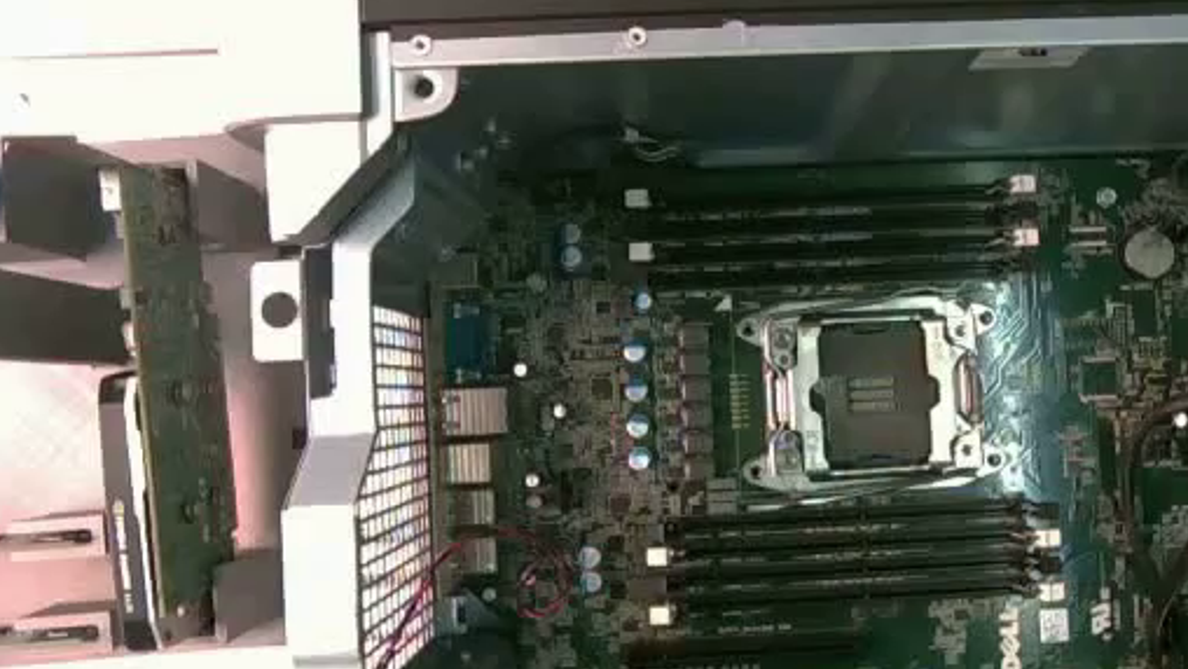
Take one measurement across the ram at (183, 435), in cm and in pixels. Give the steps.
True size ~ 16.4 cm
Endpoints: (158, 166), (203, 634)
Size in pixels = sqrt((203 - 158)**2 + (634 - 166)**2) = 470 px
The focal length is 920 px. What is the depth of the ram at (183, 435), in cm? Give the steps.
Depth = focal length * true size / size in pixels = 920 * 16.4 / 470 = 32.1 cm
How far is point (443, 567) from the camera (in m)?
0.327
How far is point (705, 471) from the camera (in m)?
0.354
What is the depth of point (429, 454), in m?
0.321
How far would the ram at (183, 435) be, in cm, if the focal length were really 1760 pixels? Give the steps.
Depth = focal length * true size / size in pixels = 1760 * 16.4 / 470 = 61.4 cm
